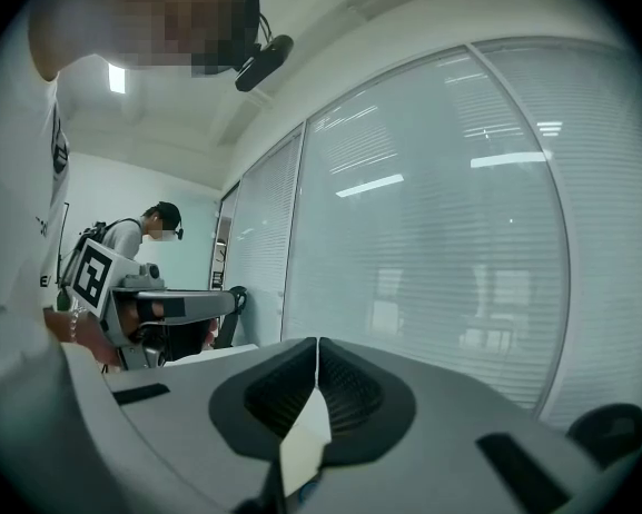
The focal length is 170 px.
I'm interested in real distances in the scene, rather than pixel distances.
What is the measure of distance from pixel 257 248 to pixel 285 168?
1.894 feet

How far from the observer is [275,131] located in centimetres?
124.6

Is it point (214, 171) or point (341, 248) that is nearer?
point (341, 248)

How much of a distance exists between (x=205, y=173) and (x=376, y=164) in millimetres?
2620

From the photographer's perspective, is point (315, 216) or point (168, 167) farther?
point (168, 167)

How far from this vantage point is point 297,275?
0.811 metres

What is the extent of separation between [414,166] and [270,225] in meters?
0.841

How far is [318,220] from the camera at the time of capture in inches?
30.15

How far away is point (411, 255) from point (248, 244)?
3.679ft

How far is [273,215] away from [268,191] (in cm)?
23.7

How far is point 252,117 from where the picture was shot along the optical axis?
1.885 m

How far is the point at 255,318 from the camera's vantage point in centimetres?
101.7

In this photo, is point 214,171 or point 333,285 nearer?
point 333,285

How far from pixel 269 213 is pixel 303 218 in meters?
0.356

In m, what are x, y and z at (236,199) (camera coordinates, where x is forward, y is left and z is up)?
(1.641, 0.906, 0.620)

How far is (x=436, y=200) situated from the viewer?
0.440 m

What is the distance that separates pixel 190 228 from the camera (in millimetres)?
1952

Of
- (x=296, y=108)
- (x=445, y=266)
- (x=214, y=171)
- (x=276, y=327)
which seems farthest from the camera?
(x=214, y=171)

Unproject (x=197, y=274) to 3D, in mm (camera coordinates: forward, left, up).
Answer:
(2029, 1731, -240)

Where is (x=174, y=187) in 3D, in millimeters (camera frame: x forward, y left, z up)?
(1749, 1995, 961)

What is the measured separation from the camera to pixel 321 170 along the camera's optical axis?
80.5 cm

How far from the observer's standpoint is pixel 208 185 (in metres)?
2.118

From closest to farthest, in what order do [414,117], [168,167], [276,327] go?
[414,117] → [276,327] → [168,167]
